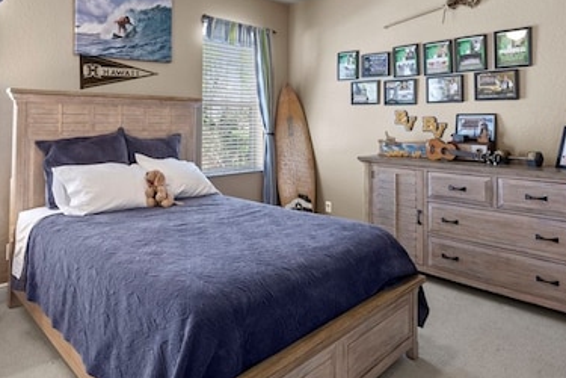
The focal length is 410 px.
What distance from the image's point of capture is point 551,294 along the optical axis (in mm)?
3008

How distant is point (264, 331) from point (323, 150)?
129 inches

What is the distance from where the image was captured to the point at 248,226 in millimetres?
2287

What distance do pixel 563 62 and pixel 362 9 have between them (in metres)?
1.78

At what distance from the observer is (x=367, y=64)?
13.7 ft

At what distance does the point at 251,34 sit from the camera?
427 centimetres

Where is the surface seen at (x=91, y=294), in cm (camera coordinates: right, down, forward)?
(-80, 43, 168)

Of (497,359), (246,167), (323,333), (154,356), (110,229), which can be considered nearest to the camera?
(154,356)

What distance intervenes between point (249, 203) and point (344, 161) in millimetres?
1795

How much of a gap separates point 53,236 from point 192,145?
1756mm

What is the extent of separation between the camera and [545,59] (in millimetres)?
3290

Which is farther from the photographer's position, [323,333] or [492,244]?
[492,244]

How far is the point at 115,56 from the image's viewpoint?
317cm

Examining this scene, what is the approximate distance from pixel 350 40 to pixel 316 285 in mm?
3232

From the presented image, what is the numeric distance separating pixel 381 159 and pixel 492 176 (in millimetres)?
848

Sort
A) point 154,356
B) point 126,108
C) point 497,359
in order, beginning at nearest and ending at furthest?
point 154,356
point 497,359
point 126,108

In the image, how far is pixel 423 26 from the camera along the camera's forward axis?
12.5ft

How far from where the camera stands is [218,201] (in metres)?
2.96

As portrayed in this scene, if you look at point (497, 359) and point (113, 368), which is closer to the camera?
point (113, 368)

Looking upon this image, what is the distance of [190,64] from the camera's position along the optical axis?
3770 mm

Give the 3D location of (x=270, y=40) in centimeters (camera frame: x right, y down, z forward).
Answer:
(-15, -169, 453)

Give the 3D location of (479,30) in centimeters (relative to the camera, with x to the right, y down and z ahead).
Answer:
(159, -132, 353)

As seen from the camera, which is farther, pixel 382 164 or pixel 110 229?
pixel 382 164
